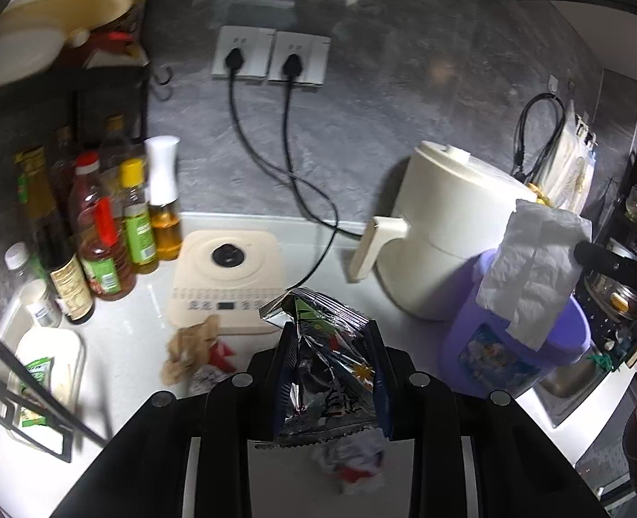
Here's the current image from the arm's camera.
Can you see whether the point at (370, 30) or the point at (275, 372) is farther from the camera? The point at (370, 30).
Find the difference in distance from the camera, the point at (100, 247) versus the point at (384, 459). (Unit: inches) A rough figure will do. Roughly 2 inches.
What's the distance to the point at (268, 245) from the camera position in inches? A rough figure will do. Roughly 19 inches.
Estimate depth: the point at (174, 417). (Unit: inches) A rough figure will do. Roughly 2 inches.
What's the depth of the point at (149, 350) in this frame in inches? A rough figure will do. Roughly 11 inches.
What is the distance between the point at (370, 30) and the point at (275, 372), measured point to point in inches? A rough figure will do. Roughly 19 inches.
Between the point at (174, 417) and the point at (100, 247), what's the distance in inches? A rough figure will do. Roughly 14 inches.
